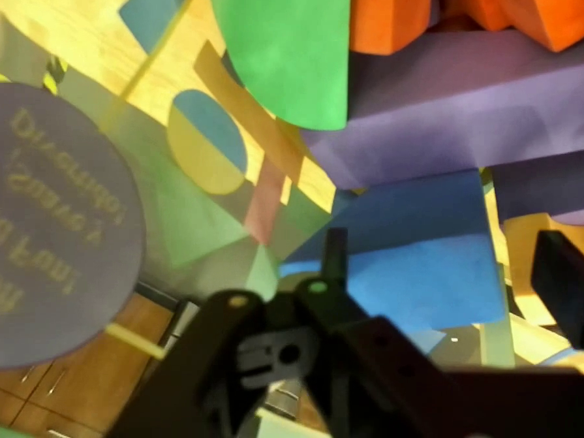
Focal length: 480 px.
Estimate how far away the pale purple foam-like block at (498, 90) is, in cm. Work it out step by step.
Real size ~ 4.7 cm
Edges: (489, 32), (510, 161)
Apparent size = sqrt((510 - 489)**2 + (161 - 32)**2) = 131 px
Depth = focal length * real size / apparent size = 480 * 4.7 / 131 = 17.2 cm
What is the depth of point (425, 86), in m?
0.170
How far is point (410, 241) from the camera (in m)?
0.157
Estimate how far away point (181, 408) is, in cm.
8.1
